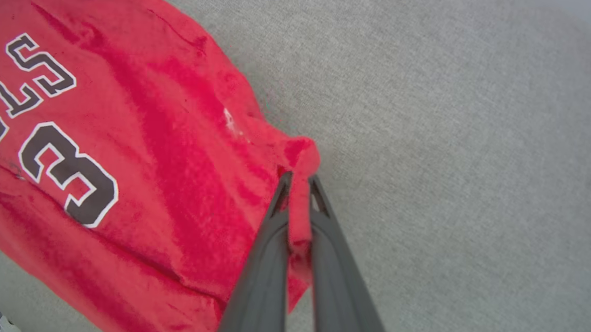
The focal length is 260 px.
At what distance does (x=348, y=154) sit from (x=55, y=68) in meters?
0.23

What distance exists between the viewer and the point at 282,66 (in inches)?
7.37

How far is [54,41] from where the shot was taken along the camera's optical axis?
0.19 metres

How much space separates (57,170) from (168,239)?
0.316 feet

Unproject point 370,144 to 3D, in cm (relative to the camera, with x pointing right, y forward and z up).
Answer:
(5.4, 18.3, 1.6)

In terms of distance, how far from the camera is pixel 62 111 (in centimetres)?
17.9

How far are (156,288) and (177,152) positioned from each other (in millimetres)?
91

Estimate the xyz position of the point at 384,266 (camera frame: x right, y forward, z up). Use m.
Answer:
(0.062, 0.176, -0.070)

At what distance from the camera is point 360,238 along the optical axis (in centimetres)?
17.7

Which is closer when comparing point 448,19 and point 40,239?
point 40,239

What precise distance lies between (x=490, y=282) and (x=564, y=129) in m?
0.14

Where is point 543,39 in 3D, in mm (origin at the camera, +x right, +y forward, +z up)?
(216, 209, 110)

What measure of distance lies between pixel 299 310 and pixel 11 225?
0.687 feet

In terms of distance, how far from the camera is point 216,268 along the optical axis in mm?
166

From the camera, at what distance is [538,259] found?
0.18 metres

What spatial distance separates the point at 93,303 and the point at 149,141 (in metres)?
0.11

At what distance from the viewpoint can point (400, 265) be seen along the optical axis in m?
0.18

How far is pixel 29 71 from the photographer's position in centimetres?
18.3

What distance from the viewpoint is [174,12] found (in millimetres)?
178
